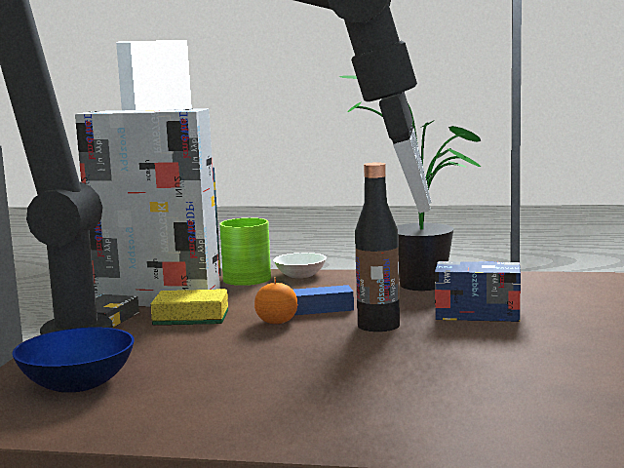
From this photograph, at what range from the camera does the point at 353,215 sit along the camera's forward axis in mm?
5673

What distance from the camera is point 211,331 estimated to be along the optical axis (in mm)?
1301

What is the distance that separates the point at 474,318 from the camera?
4.259 ft

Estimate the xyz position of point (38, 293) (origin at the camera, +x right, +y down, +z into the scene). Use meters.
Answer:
(-1.241, 0.272, 4.137)

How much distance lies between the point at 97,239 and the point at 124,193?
9.0 centimetres

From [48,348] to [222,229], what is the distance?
0.45 metres

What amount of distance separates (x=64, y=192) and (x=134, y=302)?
0.27 metres

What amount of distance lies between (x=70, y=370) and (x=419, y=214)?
2.129ft

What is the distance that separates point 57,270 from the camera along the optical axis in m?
1.20

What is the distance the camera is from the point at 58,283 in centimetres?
120.8

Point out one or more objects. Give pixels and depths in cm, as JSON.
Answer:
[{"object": "bowl", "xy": [74, 352], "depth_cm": 116.7}, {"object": "block", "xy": [325, 299], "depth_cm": 136.1}]

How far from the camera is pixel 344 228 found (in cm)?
530.2

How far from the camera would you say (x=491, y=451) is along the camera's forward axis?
2.917ft

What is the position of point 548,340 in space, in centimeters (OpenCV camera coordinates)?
(31.2, 14.1, 120.3)

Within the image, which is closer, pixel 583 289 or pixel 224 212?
pixel 583 289

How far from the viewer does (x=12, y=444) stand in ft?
3.12

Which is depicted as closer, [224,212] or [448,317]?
[448,317]

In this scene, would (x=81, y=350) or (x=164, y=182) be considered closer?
(x=81, y=350)
